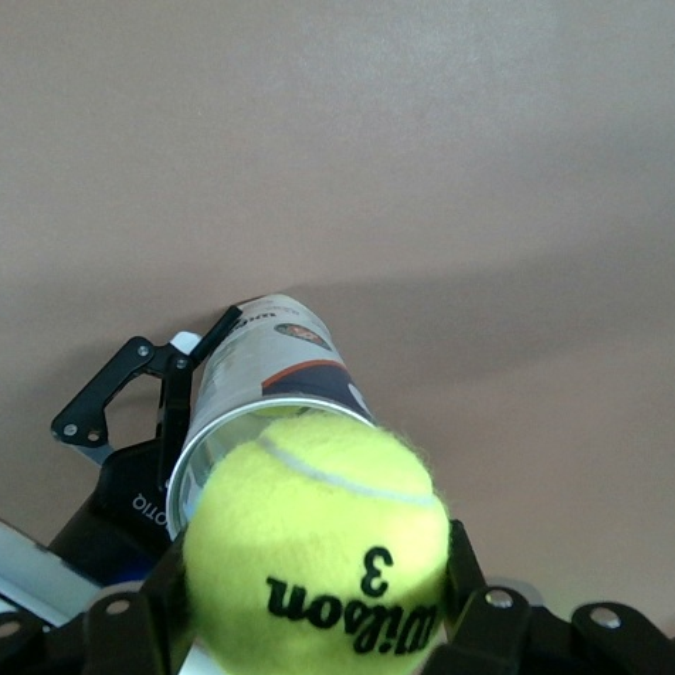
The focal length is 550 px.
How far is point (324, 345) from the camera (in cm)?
25.1
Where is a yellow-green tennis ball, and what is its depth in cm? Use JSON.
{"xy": [319, 528], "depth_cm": 11.3}
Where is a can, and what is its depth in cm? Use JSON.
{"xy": [278, 367], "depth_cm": 19.6}
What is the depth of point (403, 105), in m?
0.342
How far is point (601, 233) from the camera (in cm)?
39.2
